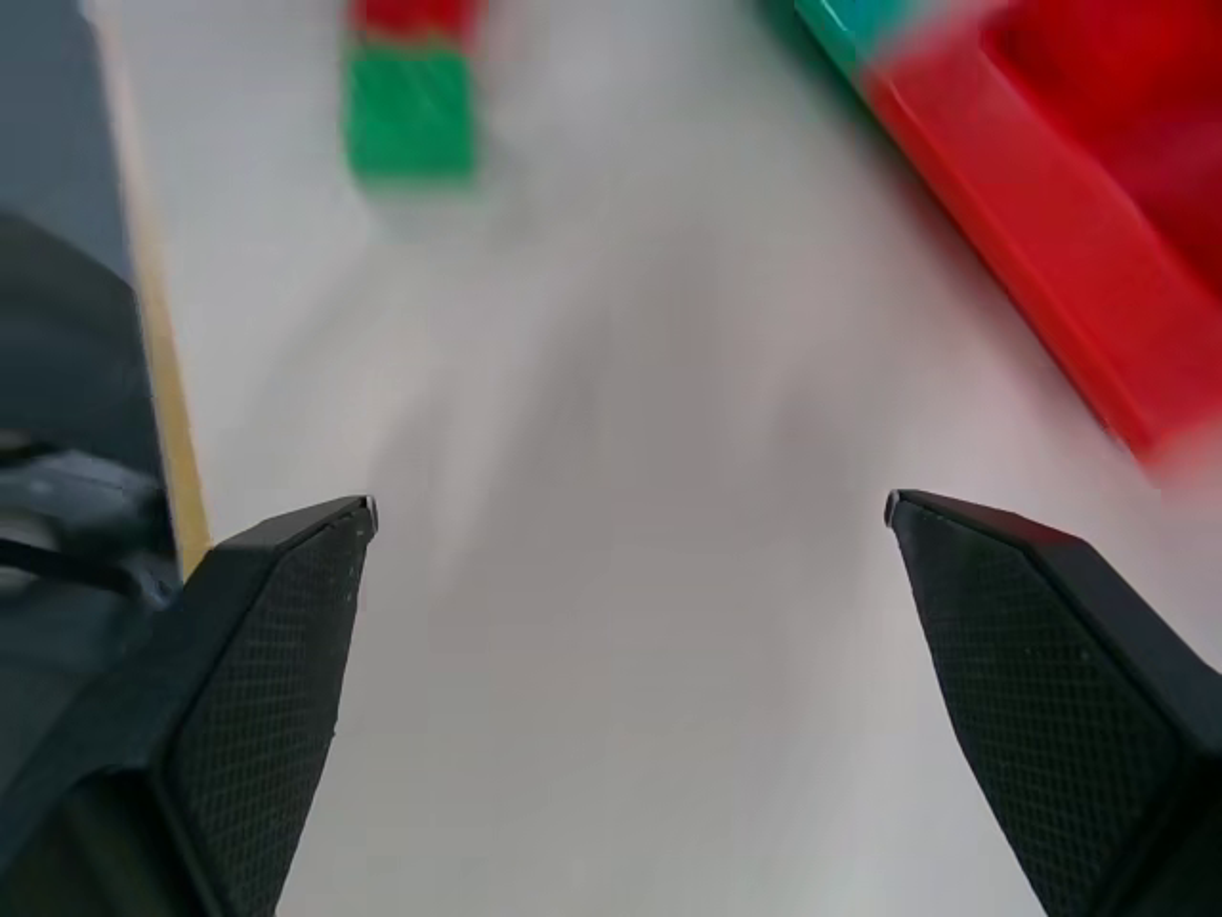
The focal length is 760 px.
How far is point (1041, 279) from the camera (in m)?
0.174
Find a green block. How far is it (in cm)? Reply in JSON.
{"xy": [409, 128], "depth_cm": 18.0}
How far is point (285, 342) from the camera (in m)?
0.178
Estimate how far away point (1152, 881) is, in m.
0.059
